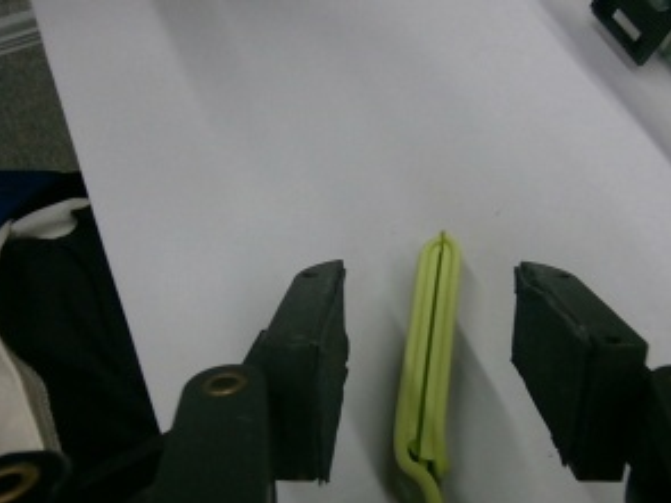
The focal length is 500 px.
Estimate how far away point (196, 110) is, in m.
0.153
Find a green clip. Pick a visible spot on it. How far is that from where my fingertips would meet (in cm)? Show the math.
Where the fingertips would meet: at (429, 301), depth ≈ 11.2 cm
Green clip: at (426, 369), depth ≈ 11.2 cm
Forward = object depth - fingertip depth = 11.2 - 11.2 = 0.0 cm
Right of the fingertips ≈ -0.1 cm
Down from the fingertips ≈ 1.5 cm
Straight-line distance = √(forward² + right² + down²) = √(0.0² + (-0.1)² + 1.5²) = 1.5 cm
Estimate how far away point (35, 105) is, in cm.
94.2
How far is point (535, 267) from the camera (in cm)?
9.4
